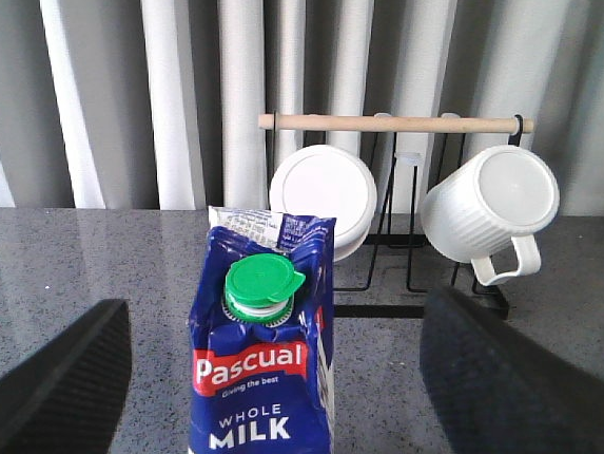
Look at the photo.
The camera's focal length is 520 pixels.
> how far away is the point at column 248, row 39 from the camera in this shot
Its depth is about 53.0 cm.
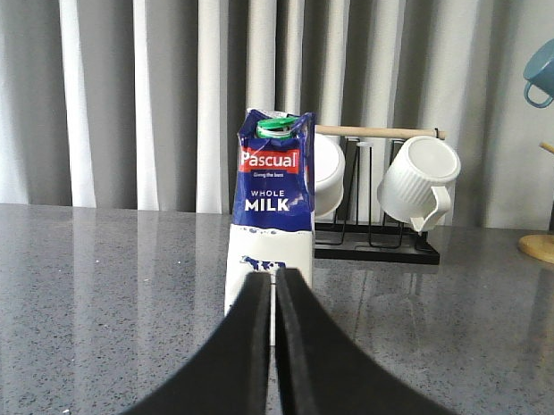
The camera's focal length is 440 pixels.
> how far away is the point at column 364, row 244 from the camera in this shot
Its depth is about 62.9 cm.
